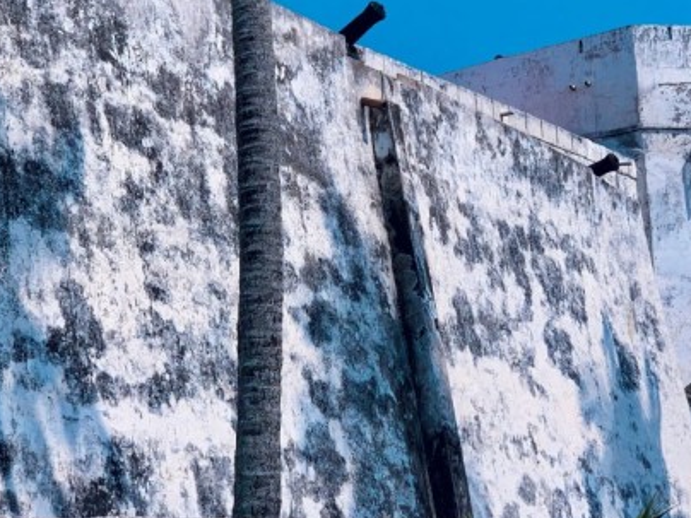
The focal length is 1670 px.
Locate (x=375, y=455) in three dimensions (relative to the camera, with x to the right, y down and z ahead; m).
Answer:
(0.28, 1.83, 15.58)

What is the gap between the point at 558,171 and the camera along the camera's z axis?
69.5ft

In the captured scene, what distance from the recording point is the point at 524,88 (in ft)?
97.2

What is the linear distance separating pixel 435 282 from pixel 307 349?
2380 millimetres

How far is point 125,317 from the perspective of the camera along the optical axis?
1349 centimetres

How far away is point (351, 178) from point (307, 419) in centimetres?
329

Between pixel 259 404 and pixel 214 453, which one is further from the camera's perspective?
pixel 214 453

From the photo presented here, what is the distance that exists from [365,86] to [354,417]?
4.19 m

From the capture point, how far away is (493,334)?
709 inches

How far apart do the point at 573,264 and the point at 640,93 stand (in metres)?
8.69

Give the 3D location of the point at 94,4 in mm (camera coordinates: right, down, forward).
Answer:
(-2184, -2225, 14619)

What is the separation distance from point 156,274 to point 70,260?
3.15ft

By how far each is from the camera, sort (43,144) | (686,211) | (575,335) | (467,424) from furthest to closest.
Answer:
(686,211)
(575,335)
(467,424)
(43,144)

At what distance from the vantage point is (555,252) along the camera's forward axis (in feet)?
66.4

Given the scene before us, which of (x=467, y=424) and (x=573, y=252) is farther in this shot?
(x=573, y=252)

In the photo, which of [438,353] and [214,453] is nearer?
[214,453]

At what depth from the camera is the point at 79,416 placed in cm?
1267

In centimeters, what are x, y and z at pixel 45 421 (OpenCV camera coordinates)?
(-219, 118, 1238)

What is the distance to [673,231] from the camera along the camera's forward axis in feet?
93.6

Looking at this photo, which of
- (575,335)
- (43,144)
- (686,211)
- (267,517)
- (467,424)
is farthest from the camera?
(686,211)

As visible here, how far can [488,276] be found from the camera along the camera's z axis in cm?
1840

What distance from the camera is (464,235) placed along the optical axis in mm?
18334

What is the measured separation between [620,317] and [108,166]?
9.25 metres
